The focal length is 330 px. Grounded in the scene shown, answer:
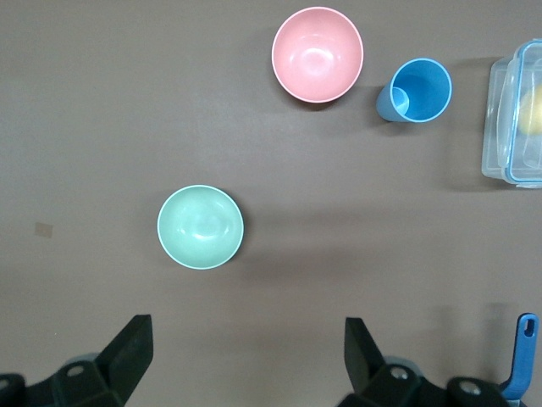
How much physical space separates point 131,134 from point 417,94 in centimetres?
46.9

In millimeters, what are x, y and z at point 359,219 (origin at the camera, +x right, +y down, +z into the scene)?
(149, 25, 566)

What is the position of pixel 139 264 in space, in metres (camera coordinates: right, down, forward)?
(-0.237, 0.105, 0.578)

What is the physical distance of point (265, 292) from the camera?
58.4 centimetres

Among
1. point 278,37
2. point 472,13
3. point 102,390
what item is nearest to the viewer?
point 102,390

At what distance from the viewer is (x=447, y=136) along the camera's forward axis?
1.798 ft

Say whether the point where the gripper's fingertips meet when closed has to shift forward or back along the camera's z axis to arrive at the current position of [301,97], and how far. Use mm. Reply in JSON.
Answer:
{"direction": "forward", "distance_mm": 334}

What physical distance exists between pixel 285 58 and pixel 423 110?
0.225 metres

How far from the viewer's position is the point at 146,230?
570 millimetres

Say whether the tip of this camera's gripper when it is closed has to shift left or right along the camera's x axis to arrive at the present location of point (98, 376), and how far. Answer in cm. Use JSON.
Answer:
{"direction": "left", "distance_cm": 4.6}

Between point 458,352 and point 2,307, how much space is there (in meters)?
0.835

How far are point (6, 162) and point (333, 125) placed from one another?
1.828ft

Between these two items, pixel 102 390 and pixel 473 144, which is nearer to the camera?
pixel 102 390

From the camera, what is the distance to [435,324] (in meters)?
0.591

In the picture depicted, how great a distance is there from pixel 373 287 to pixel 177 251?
1.132ft

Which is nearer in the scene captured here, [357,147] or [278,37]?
[278,37]

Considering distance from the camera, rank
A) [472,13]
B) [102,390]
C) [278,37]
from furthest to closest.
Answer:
[472,13] > [278,37] > [102,390]

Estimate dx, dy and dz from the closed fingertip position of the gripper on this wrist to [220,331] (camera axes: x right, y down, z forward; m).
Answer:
(-0.085, 0.171, 0.430)

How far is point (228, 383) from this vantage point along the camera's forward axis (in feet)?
1.990

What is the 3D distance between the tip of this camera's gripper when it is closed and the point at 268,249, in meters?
0.411

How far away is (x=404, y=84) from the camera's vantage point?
517 mm

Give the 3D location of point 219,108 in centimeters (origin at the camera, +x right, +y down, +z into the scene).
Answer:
(-8.8, -15.9, 54.2)

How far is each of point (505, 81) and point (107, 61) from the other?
0.625 metres

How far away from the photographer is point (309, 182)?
55.8cm

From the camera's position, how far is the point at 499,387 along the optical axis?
0.538 metres

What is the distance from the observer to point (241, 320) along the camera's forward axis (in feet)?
1.939
